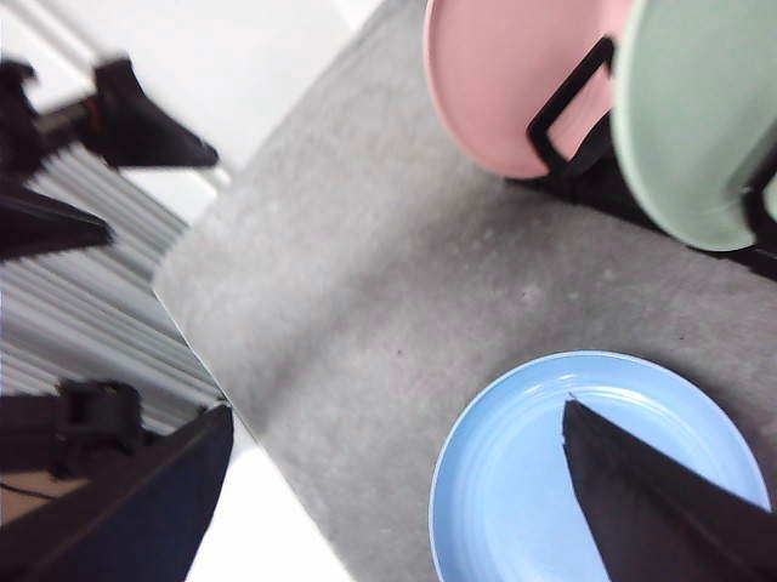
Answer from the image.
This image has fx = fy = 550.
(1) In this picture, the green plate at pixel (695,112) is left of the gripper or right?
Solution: Right
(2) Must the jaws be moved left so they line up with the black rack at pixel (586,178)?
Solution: No
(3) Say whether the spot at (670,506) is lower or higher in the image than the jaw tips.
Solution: Lower
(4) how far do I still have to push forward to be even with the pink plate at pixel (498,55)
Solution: ~39.5 cm
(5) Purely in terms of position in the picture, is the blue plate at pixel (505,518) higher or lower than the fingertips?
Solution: Lower
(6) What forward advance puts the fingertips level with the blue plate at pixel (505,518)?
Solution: ~18.0 cm
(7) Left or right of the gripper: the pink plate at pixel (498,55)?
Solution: Right
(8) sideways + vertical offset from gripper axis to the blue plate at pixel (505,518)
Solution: Right by 7.1 cm / down by 20.1 cm
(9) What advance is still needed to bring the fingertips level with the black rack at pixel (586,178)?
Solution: ~35.7 cm
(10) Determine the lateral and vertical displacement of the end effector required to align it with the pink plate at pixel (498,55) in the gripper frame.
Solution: Right by 8.3 cm / up by 8.9 cm
